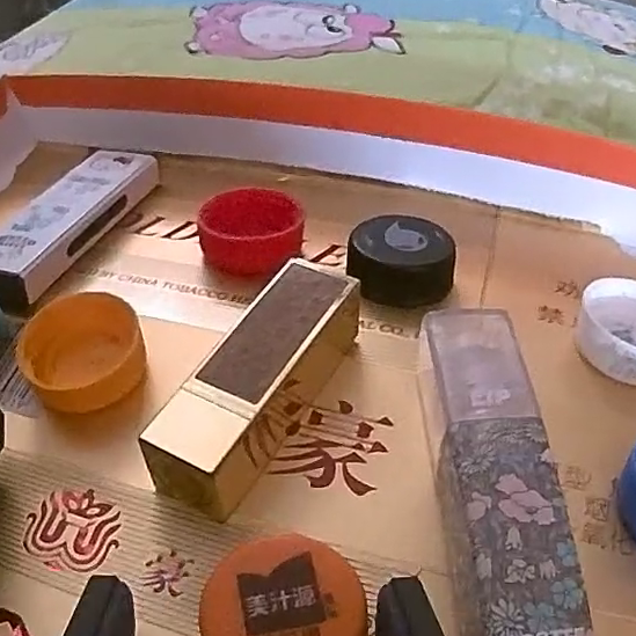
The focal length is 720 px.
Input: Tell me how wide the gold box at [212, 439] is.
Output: 2.1 centimeters
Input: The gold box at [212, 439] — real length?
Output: 6.1 centimeters
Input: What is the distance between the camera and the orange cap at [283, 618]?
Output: 11.8 centimeters
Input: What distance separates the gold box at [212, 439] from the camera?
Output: 13.4 centimeters
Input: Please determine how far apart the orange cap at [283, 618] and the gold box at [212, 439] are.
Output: 3.6 centimeters
